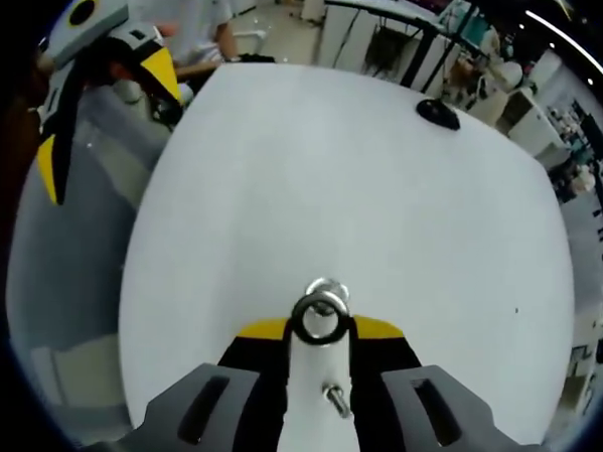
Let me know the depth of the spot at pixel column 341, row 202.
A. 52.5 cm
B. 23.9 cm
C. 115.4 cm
B

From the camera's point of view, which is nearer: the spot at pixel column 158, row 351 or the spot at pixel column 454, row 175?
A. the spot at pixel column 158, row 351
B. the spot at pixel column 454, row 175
A

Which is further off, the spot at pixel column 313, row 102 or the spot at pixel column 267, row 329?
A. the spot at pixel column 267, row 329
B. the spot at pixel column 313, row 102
B

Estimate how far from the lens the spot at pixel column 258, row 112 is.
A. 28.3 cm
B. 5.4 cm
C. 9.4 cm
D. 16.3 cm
A

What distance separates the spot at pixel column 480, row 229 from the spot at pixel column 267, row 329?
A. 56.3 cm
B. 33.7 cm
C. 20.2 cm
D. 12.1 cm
B

